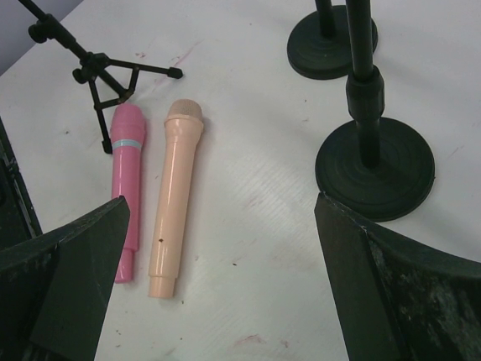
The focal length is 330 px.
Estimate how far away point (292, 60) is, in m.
0.418
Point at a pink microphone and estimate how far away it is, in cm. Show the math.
Location: (128, 119)
Edges: (128, 103), (128, 281)
Size in pixels = 281 - 103 = 178 px
Physical size ~ 23.3 cm
Depth = focal length * physical size / size in pixels = 330 * 23.3 / 178 = 43.2 cm
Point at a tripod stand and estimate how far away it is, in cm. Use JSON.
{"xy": [49, 28], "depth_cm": 37.8}
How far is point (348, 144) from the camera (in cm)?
33.5
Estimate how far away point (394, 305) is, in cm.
7.7
